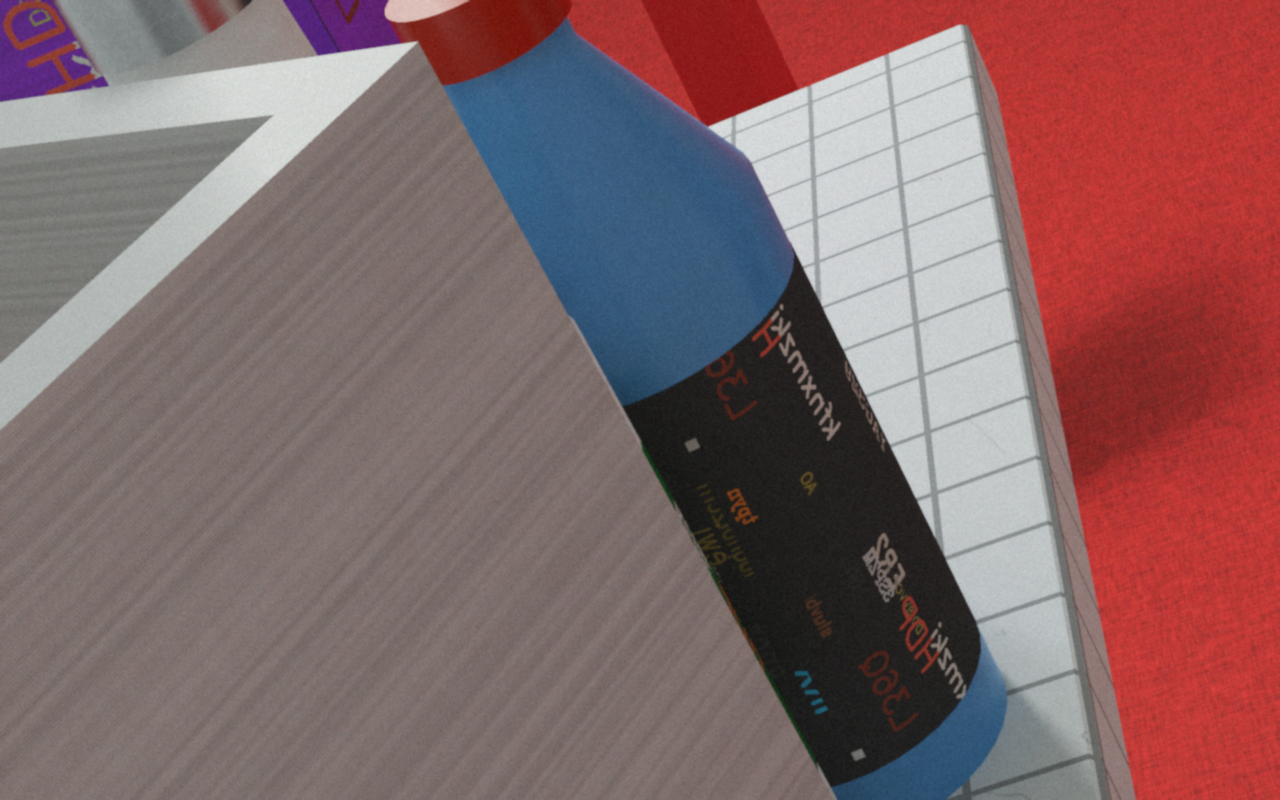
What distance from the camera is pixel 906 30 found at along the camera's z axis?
281.2cm

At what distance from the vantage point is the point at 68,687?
0.26 metres

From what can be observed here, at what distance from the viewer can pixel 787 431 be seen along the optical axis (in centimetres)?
44.9

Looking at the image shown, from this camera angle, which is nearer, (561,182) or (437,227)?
(437,227)

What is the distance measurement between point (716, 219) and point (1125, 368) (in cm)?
166.2

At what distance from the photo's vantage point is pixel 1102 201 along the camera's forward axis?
2.29 meters

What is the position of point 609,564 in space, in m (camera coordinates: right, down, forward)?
(-0.004, 0.021, 0.319)

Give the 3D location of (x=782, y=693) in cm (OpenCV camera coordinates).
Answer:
(2.7, 5.6, 47.1)

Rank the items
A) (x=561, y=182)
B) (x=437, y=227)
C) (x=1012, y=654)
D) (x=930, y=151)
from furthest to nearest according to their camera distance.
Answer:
1. (x=930, y=151)
2. (x=1012, y=654)
3. (x=561, y=182)
4. (x=437, y=227)

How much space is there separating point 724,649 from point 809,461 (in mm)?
121

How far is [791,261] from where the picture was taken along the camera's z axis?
17.86 inches

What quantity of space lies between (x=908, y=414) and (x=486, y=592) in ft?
1.05

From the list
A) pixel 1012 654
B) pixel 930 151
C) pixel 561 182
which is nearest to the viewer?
pixel 561 182

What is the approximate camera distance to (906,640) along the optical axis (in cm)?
47.4

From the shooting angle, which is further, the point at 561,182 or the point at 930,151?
the point at 930,151

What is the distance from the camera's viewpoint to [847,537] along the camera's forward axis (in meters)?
0.46

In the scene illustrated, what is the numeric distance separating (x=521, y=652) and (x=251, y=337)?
57mm

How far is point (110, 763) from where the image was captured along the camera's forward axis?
263mm

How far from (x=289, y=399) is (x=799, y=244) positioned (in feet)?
1.45

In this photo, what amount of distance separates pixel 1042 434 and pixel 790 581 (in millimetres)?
142

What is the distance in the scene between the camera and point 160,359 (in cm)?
26.7

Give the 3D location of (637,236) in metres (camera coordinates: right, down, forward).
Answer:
(0.000, -0.028, 0.429)
